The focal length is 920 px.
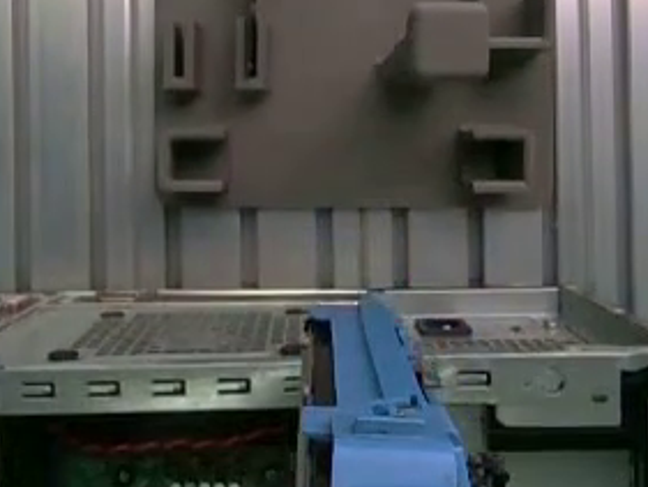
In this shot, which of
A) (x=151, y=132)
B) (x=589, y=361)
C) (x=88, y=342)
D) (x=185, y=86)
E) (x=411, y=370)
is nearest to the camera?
(x=411, y=370)

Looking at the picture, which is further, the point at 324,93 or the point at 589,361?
the point at 324,93

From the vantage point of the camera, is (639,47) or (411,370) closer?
(411,370)

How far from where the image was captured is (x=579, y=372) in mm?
317

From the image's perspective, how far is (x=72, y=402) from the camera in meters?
0.313

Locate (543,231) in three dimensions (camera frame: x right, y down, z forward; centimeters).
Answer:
(11.6, -0.7, 48.4)

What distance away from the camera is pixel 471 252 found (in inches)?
19.09

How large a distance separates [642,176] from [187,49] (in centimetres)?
24.6

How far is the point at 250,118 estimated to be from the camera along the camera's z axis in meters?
0.467

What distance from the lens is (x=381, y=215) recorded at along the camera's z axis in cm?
48.0

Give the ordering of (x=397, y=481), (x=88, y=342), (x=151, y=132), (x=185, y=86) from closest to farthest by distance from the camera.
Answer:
(x=397, y=481), (x=88, y=342), (x=185, y=86), (x=151, y=132)

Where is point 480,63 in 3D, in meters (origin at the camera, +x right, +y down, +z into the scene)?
(0.058, -0.066, 0.332)

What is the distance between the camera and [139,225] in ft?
1.565

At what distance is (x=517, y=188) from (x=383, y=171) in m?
0.072

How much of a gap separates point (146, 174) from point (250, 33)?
0.093 meters

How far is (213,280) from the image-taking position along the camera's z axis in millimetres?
480

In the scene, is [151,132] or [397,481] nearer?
[397,481]

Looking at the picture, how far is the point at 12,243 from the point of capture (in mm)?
477

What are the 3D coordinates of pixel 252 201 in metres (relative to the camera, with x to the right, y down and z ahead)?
(-0.037, -0.022, 0.471)

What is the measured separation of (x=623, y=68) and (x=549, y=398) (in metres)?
0.230

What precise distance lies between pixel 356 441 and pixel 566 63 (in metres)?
0.382

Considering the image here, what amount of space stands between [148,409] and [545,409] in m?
0.135

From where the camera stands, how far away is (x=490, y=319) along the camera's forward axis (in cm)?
46.4
